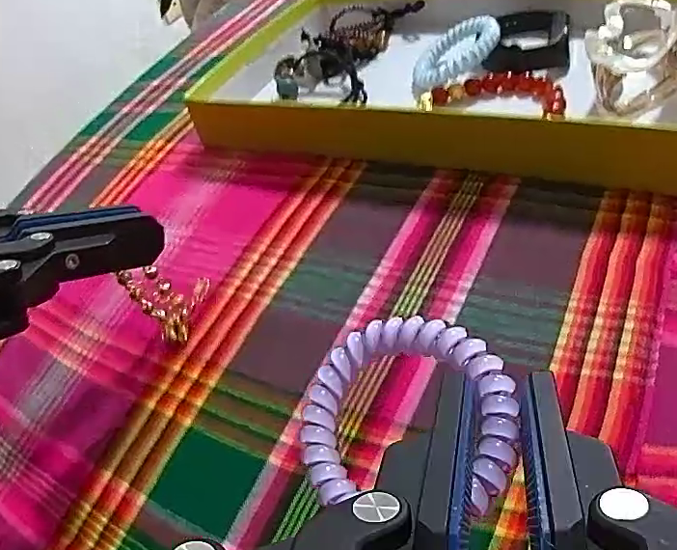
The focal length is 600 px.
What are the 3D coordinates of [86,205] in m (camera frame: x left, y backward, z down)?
(0.161, -0.348, -0.040)

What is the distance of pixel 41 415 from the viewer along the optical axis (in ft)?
0.777

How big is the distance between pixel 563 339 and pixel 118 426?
170 mm

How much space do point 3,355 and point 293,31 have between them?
10.89 inches

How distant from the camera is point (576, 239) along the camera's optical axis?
20.8 centimetres

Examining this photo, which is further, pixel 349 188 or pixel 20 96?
pixel 20 96

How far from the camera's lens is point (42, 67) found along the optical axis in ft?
4.300

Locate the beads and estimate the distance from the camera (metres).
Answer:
[164,304], 0.250 metres

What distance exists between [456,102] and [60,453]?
24.8 cm

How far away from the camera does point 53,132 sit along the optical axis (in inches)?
54.80

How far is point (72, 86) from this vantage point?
140.4 cm

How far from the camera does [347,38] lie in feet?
1.127

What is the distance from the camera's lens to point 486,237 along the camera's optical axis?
224 mm

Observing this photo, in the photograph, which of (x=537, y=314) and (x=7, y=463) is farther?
(x=7, y=463)

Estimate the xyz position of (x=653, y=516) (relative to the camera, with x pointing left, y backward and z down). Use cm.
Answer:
(-4.0, -6.7, 3.4)

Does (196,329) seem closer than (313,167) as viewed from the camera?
Yes

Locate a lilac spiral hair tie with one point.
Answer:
(400, 357)

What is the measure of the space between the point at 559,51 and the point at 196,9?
824 mm

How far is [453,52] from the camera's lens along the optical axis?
1.094 ft
